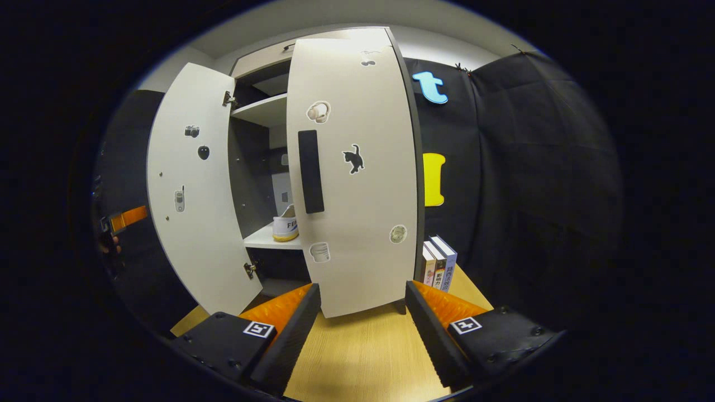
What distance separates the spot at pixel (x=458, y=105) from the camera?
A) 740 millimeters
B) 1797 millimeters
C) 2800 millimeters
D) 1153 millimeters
A)
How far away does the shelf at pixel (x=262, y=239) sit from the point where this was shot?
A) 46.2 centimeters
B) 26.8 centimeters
A)
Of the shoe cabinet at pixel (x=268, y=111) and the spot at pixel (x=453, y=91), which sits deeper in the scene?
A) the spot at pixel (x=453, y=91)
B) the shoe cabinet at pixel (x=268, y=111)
A)
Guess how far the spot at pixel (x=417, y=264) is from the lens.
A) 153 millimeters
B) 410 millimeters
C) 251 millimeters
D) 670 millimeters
B)
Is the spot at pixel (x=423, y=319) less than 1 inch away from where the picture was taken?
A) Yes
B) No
B)
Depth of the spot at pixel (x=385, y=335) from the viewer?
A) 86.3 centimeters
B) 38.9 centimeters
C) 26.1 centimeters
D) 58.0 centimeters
B)
